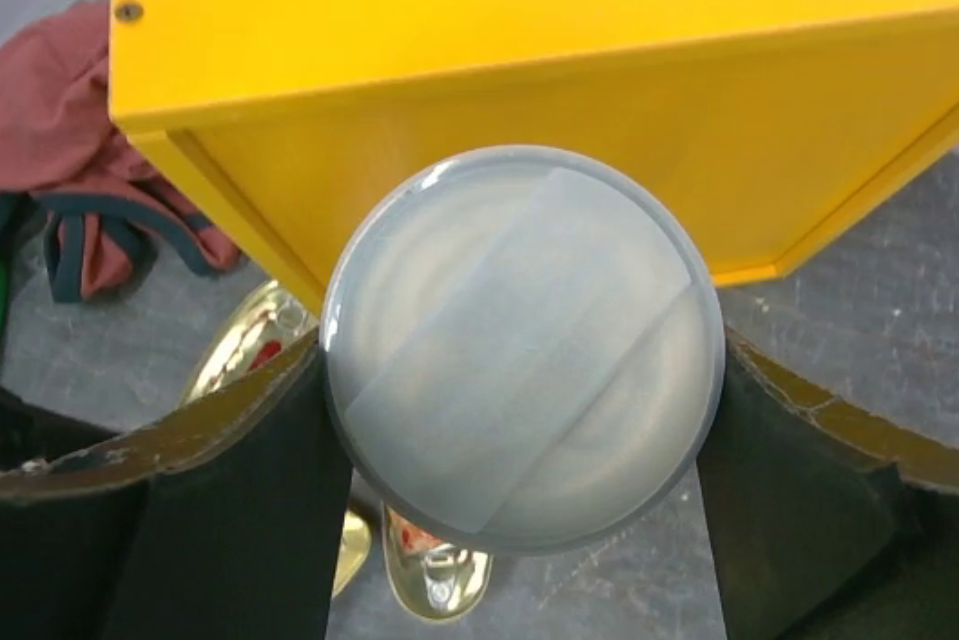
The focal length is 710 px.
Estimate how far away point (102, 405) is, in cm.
51.3
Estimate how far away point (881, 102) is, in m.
0.301
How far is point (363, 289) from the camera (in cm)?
11.4
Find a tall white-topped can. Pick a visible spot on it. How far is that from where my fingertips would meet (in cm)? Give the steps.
Where the fingertips would meet: pixel (524, 334), depth ≈ 14.9 cm
Tall white-topped can: pixel (524, 343), depth ≈ 11.0 cm
Forward = object depth - fingertip depth = 11.0 - 14.9 = -3.9 cm
Right of the fingertips ≈ 0.1 cm
Down from the fingertips ≈ -0.3 cm
Distance = √(forward² + right² + down²) = √((-3.9)² + 0.1² + (-0.3)²) = 3.9 cm
